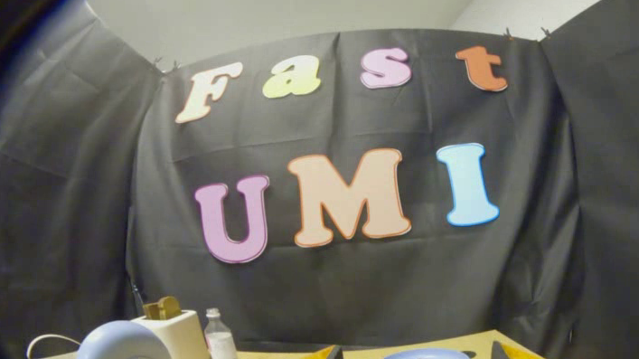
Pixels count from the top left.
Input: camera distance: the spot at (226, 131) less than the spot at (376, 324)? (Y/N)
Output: N.
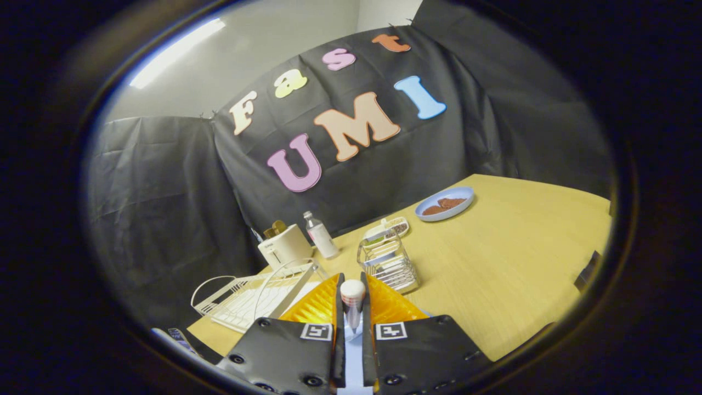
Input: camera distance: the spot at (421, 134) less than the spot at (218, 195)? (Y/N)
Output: Y.
